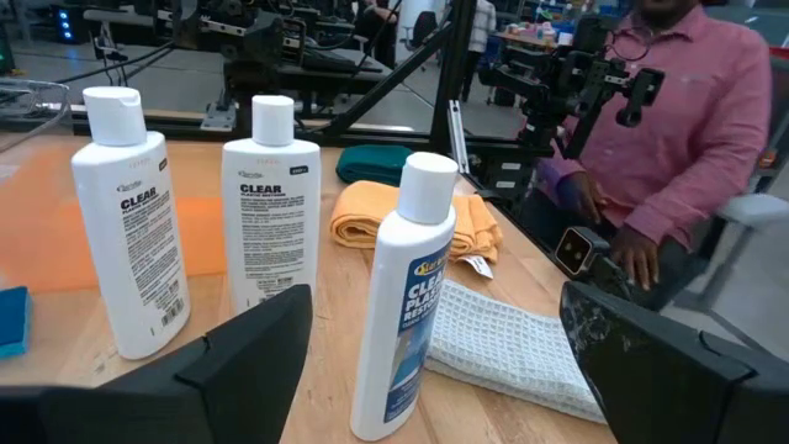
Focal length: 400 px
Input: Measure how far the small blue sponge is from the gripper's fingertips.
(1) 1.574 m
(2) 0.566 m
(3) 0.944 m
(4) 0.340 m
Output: 4
